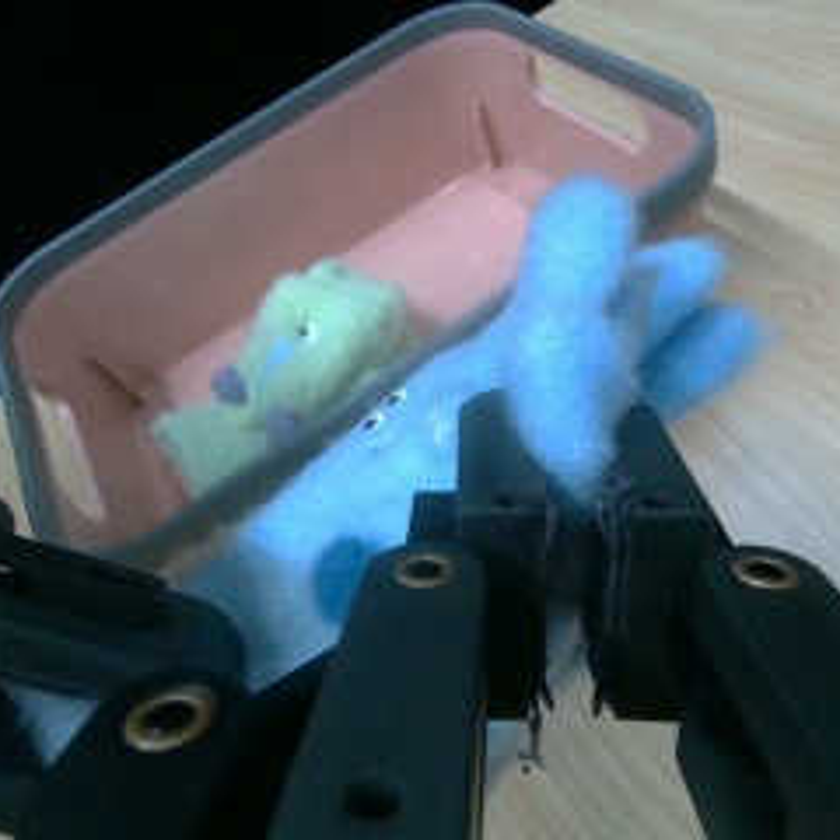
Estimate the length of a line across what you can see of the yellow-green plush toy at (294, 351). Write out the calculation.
Physical size ≈ 12.3 cm
Edge pixels: (165, 448), (384, 284)
Apparent size = √((384 − 165)² + (448 − 284)²) = 274 px
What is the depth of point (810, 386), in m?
0.29
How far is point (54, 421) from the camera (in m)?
0.35
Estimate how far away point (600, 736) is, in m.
0.24
